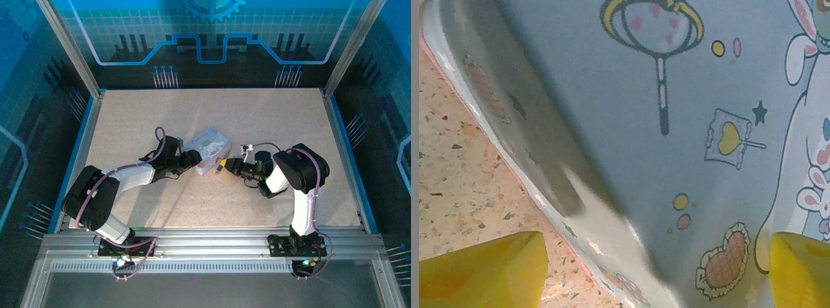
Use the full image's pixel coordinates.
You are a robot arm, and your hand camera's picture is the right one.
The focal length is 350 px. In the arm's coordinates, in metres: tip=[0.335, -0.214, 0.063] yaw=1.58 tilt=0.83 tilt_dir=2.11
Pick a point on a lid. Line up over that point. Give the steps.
Lid: at (677, 87)
Going straight down, the gripper lands at: (655, 250)
Offset right in the image ≈ -0.015 m (measured parallel to the ground, though from here the point appears right of the landing spot)
Offset up in the image ≈ 0.043 m
Image right, in the arm's axes = (cos(yaw), sin(yaw)) = (cos(1.58), sin(1.58)) = (-0.009, 1.000)
Image up, in the arm's axes = (-sin(yaw), cos(yaw)) = (-1.000, -0.009)
Move = offset right × image right + offset up × image up = -0.015 × (-0.009, 1.000) + 0.043 × (-1.000, -0.009) = (-0.043, -0.015) m
New position = tip + move = (0.335, -0.214) + (-0.043, -0.015) = (0.292, -0.229) m
Distance to move = √((-0.043)² + (-0.015)²) = 0.046 m
Lined up already (within 0.02 m)? 0.046 ≥ 0.02, so no
